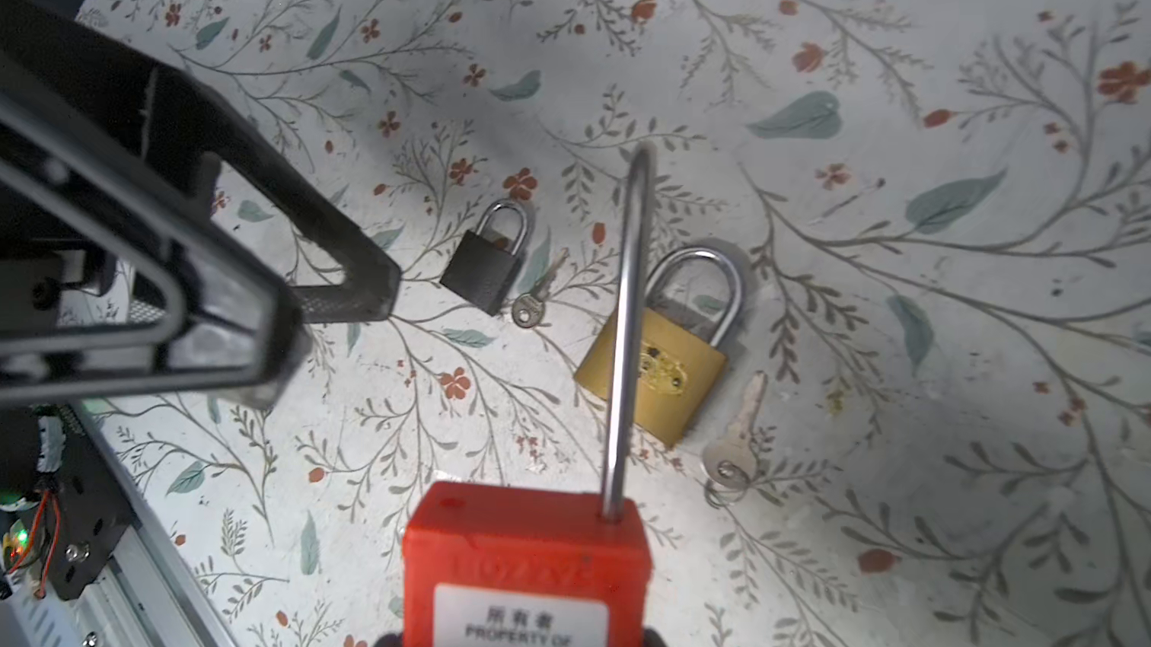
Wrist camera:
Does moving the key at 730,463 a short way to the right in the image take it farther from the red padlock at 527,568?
Yes.
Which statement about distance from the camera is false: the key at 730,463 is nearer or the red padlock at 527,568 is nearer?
The key is nearer.
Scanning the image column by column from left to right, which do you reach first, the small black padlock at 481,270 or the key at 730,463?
The small black padlock.
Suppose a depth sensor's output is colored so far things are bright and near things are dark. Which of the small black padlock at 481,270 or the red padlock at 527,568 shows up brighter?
The small black padlock.
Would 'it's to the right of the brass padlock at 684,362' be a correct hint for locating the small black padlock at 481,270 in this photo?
No.
